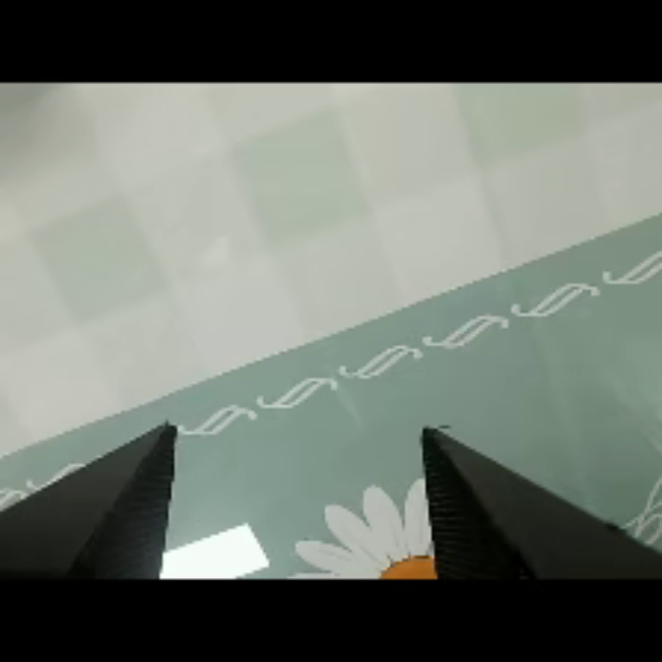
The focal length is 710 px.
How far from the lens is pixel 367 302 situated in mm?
270

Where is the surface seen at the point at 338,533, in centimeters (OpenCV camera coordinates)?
(1.3, 8.4, 31.1)

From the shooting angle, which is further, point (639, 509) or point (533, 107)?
point (639, 509)

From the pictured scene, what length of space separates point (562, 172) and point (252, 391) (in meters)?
0.142

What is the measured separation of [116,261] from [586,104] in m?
0.175

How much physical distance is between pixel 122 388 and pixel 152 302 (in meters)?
0.039

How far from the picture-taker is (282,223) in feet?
0.845

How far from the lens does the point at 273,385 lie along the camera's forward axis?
28.4 centimetres

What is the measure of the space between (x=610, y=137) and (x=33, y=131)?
7.86 inches

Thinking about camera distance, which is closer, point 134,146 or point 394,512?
point 134,146

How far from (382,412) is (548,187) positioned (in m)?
0.106

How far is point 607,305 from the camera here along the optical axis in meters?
0.272

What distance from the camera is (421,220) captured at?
25.8cm

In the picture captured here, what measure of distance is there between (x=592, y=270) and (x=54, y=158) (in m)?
0.200

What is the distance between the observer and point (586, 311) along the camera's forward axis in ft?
0.896

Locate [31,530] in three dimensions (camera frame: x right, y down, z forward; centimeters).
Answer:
(-3.0, 2.1, 7.7)

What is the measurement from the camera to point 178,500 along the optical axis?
0.303 m

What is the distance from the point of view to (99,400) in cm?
28.5

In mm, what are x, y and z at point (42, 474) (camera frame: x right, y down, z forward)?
(-112, 56, 299)

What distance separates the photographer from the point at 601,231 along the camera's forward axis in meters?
0.261
